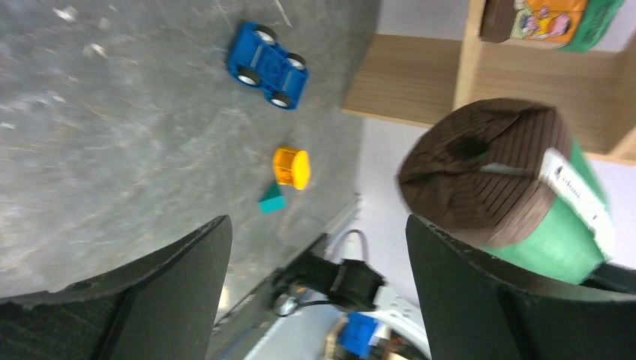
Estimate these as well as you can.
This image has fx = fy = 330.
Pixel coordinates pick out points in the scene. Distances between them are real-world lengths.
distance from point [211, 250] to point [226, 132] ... 255 mm
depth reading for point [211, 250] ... 118 mm
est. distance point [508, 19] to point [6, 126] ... 438 mm
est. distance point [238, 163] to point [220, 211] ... 59 mm
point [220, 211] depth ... 377 mm
